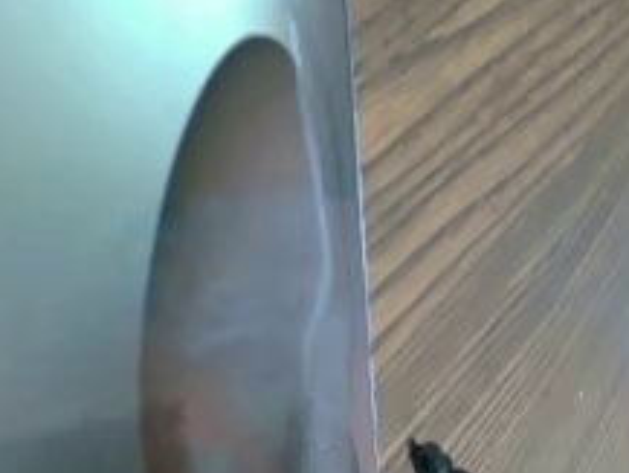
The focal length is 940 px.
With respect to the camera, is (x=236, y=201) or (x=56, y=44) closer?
(x=56, y=44)

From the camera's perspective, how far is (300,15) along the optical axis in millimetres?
96

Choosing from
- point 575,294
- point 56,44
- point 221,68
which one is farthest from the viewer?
point 575,294

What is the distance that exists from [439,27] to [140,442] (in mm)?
89

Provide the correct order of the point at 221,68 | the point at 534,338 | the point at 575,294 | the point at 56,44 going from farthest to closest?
1. the point at 575,294
2. the point at 534,338
3. the point at 221,68
4. the point at 56,44

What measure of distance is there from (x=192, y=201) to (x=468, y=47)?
8.8 cm

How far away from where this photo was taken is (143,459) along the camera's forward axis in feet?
0.265

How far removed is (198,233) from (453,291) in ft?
0.329

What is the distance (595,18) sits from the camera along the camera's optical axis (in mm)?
207

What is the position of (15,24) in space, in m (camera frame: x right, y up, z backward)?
(-0.019, 0.014, -0.058)

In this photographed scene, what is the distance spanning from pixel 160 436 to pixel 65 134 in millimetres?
31

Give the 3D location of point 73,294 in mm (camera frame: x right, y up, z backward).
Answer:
(-18, -4, -69)

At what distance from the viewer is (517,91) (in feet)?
0.585

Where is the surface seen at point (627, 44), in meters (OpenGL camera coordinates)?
(0.076, 0.047, -0.233)

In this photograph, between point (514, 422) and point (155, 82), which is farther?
point (514, 422)

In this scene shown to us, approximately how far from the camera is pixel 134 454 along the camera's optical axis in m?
0.080

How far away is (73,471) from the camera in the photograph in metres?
0.072

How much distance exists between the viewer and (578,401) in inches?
10.99

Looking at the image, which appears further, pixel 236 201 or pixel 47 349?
pixel 236 201

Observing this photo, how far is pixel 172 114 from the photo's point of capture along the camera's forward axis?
3.00 inches

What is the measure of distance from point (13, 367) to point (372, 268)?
0.088m

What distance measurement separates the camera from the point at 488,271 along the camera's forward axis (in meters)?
0.190
